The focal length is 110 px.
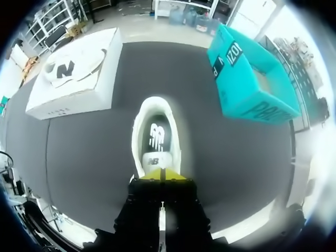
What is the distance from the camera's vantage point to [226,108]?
27.3 cm

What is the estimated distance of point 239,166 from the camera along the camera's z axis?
0.269 meters

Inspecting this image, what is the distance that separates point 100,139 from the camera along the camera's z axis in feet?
0.840

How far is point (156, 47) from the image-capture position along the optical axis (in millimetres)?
341

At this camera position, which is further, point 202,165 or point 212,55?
point 212,55

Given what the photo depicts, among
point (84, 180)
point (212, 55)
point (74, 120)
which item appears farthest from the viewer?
point (212, 55)

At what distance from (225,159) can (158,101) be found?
24.6 cm

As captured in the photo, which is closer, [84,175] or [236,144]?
[84,175]

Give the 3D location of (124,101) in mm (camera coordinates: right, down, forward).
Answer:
(-110, -72, 283)

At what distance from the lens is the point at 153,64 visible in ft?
1.043

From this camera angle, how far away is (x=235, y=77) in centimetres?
21.3

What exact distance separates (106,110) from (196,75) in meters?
0.294

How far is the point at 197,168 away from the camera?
0.260 m

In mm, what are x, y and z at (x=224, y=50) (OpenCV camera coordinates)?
(178, -227, 236)

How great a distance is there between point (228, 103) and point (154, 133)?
0.212 m

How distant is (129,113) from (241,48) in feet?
1.107

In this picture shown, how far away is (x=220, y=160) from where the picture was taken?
0.269m

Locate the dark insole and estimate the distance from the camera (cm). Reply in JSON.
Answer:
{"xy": [156, 134], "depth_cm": 22.6}
